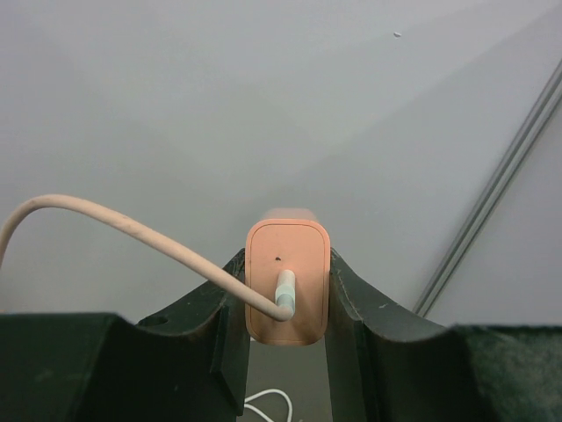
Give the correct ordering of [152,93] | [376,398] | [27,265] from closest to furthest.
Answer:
[376,398] → [152,93] → [27,265]

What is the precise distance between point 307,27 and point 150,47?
0.210 m

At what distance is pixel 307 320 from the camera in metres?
0.124

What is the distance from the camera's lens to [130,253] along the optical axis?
59.3 cm

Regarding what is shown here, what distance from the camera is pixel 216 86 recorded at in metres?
0.479

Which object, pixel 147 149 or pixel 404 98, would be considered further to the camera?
pixel 404 98

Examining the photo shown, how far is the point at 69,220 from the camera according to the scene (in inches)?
20.72

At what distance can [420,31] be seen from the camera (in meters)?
0.521

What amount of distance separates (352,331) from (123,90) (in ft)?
1.551

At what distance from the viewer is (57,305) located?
61.2 cm

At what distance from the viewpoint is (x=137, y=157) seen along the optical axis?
1.649 feet

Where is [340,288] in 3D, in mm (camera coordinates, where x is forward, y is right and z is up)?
(99, 16, -22)

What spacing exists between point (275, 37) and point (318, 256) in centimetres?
42.6

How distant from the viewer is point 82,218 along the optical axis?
20.86 inches

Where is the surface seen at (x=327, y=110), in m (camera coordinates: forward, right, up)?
(0.551, 0.067, 0.162)

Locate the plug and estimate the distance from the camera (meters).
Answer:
(287, 265), 0.123 meters

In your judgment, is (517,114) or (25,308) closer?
(25,308)

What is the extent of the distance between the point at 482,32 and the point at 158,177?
57.0cm
